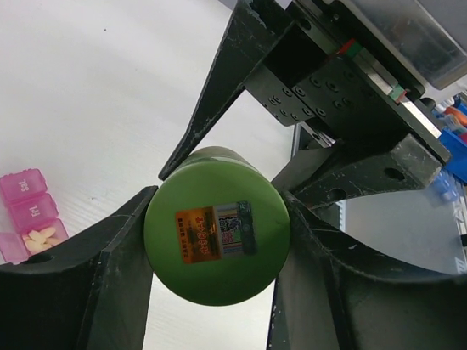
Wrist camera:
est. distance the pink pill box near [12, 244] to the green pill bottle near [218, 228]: 0.258 m
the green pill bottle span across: 0.048 m
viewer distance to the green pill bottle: 0.108 m
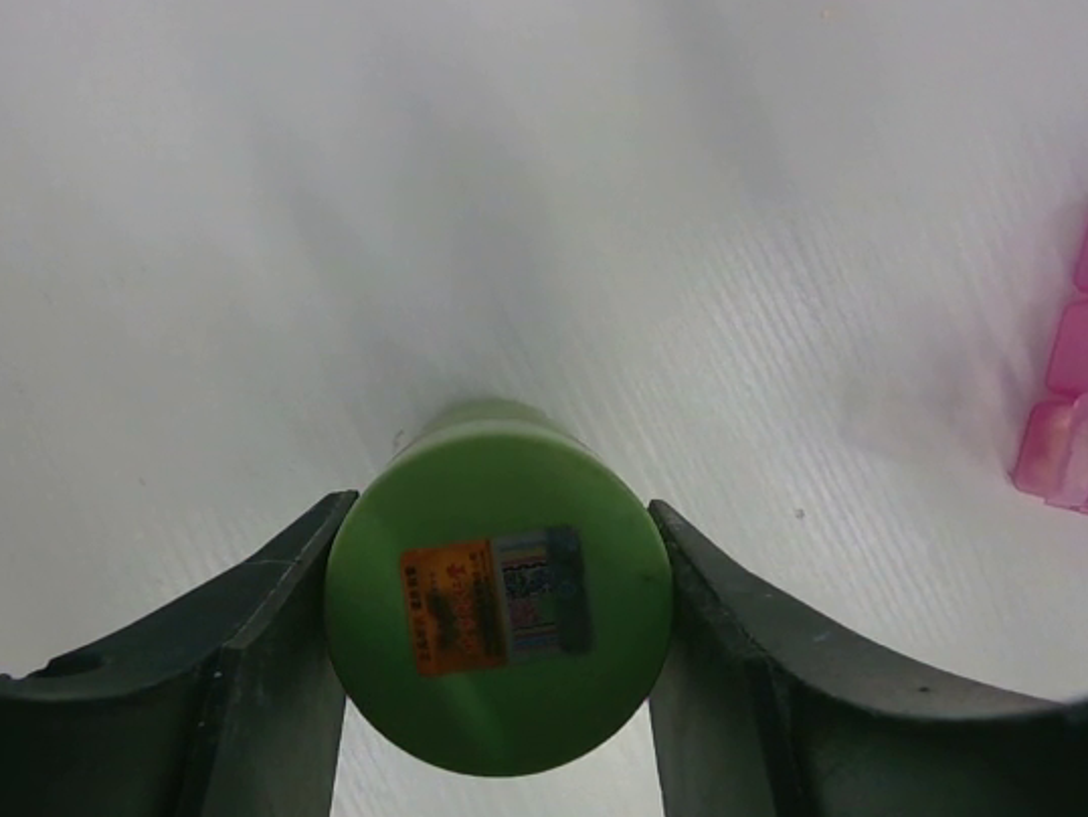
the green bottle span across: 0.048 m
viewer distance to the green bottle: 0.108 m
